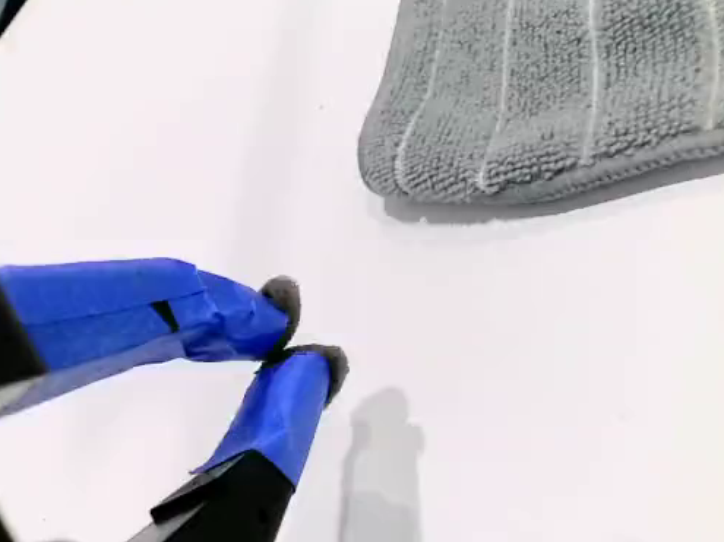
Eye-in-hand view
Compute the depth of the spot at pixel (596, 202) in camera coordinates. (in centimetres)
About 15.7 cm
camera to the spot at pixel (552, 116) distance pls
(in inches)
About 6.5 in
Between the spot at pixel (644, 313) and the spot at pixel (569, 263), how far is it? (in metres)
About 0.022 m
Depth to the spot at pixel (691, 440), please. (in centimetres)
About 12.6 cm
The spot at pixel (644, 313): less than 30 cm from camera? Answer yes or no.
Yes
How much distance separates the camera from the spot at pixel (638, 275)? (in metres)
About 0.143 m
